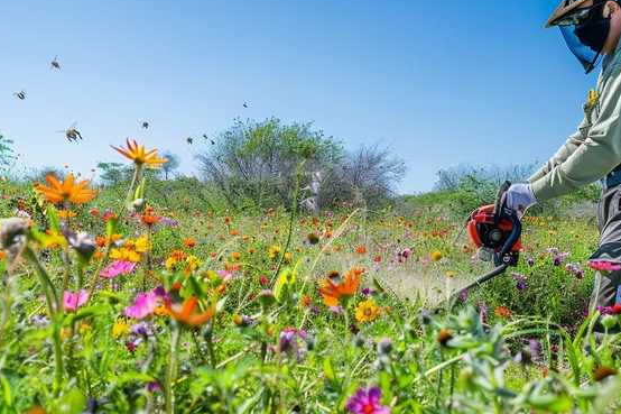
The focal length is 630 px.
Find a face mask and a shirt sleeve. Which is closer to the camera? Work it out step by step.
Face mask: at (586, 35), depth ~ 243.2 cm
Shirt sleeve: at (606, 132), depth ~ 214.5 cm
Comparison: 214.5 < 243.2
Closer to the camera: shirt sleeve
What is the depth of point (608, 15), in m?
2.378
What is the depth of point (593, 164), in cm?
221.9
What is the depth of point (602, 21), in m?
2.384
